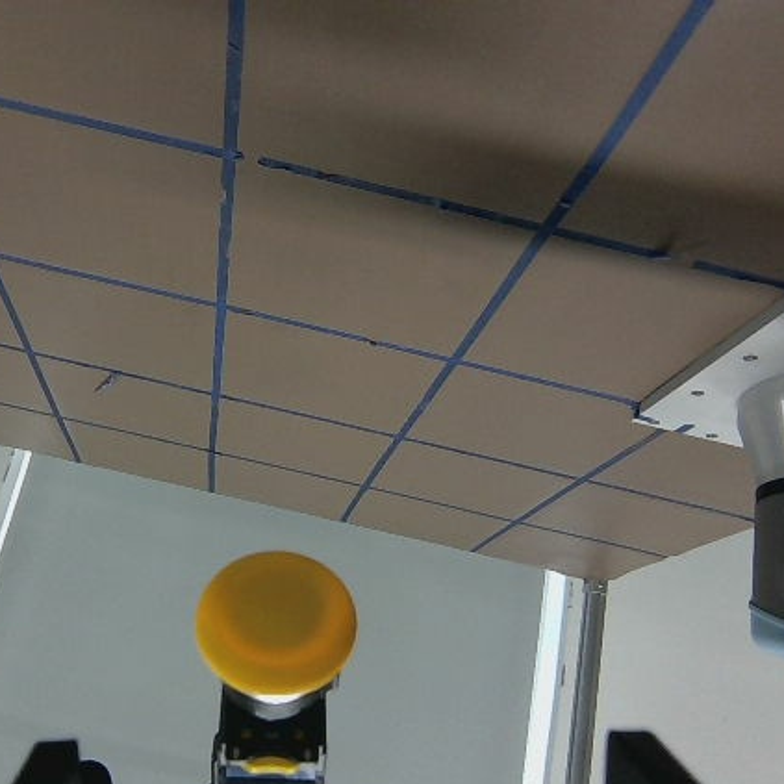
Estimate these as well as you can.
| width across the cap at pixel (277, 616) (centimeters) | 3.9 |
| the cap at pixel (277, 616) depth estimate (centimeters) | 21.3 |
